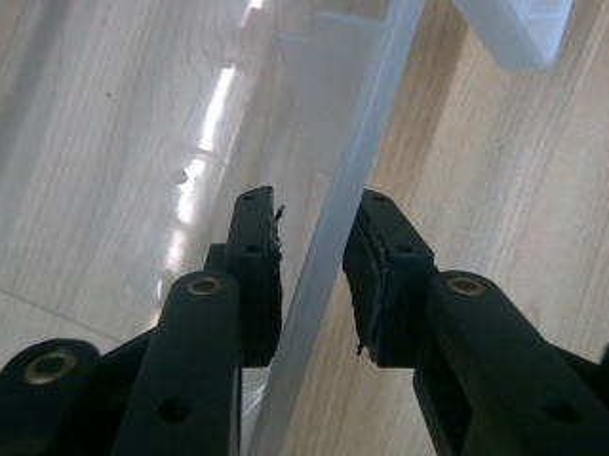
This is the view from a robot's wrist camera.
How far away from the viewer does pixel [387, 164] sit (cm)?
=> About 16.4 cm.
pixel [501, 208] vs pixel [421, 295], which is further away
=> Pixel [501, 208].
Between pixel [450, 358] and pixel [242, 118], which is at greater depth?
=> Pixel [242, 118].
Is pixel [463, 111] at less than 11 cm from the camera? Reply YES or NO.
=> NO.
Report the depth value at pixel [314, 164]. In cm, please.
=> About 16.6 cm.
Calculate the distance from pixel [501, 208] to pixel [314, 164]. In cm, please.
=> About 7.2 cm.
